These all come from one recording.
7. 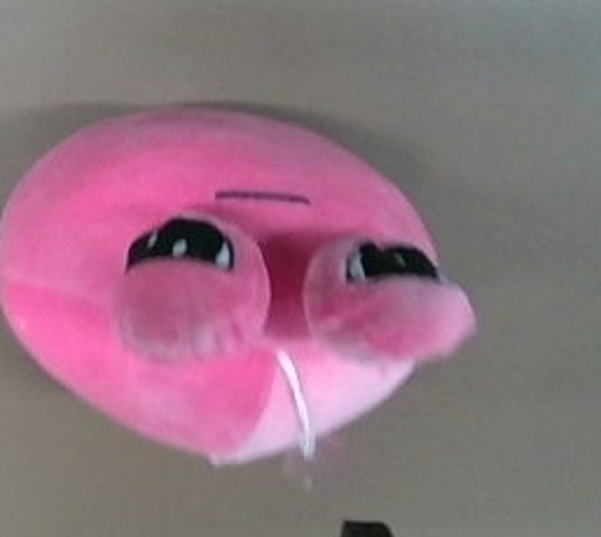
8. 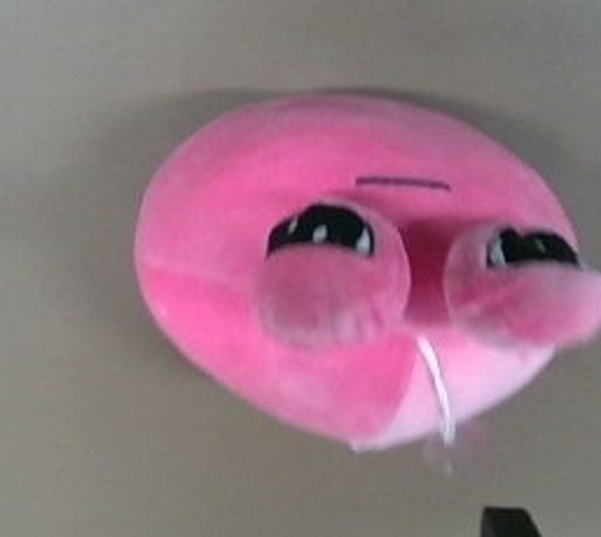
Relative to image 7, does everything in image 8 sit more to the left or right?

right

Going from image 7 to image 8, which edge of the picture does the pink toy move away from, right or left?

left

